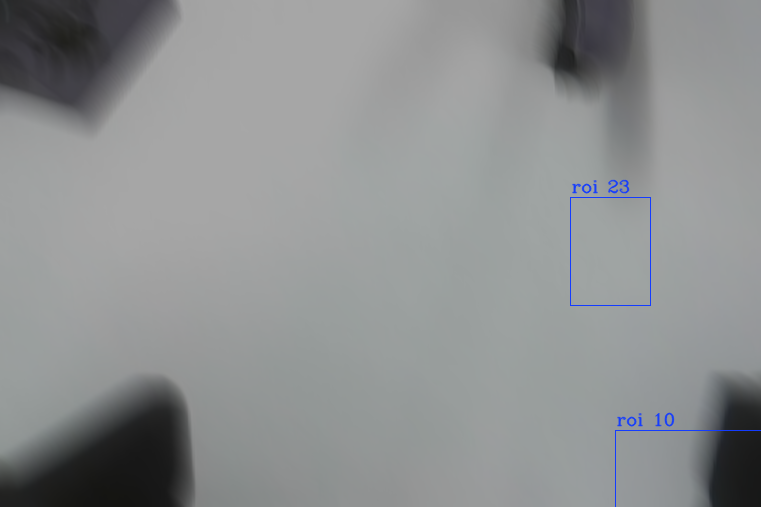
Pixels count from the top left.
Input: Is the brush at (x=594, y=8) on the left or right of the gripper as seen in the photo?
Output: right
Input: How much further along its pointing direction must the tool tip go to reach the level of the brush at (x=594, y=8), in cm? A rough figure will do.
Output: 28
